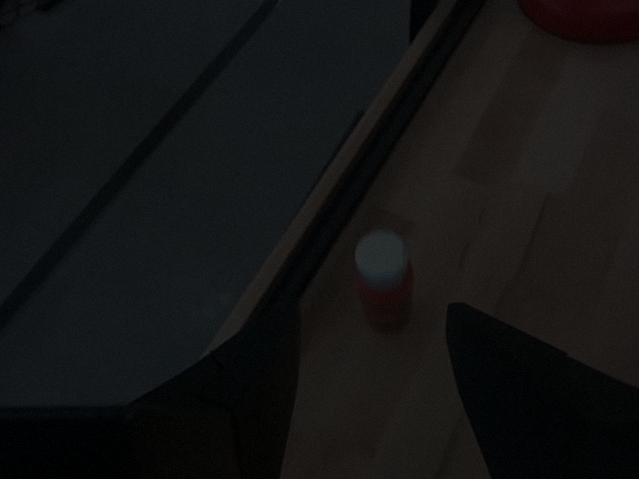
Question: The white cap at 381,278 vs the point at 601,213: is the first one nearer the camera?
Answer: yes

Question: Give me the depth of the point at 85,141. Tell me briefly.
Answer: 1.67 metres, roughly.

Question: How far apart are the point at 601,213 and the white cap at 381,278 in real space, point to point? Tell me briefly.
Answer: Roughly 0.20 metres in a straight line.

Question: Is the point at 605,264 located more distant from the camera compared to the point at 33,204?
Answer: no

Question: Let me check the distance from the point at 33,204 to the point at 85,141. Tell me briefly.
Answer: Somewhere around 0.30 metres.

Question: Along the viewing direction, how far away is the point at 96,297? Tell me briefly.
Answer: The camera is 1.35 metres from the point at 96,297.

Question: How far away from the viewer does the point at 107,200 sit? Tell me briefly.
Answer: Roughly 1.52 metres from the viewpoint.

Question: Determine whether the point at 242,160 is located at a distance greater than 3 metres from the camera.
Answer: no

